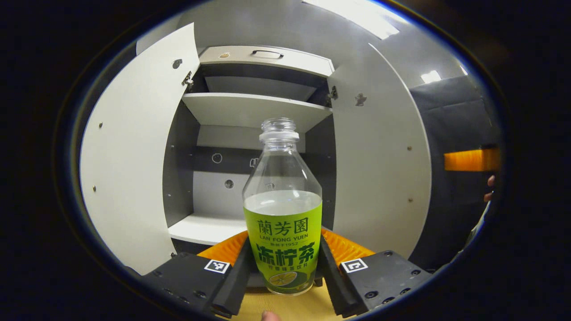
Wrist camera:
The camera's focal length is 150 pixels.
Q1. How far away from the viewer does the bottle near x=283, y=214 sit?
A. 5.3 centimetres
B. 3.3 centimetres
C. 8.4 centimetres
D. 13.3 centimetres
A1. C.

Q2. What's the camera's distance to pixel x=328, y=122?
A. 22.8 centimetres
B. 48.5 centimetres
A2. B.

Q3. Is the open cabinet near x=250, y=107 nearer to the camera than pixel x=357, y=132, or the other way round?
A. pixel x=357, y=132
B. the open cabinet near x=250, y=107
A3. A.

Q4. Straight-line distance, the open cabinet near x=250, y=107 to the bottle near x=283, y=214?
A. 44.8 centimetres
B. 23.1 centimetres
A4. A.

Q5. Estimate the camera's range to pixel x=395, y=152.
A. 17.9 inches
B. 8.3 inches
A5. B.

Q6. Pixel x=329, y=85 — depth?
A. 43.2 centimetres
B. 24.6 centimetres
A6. A.

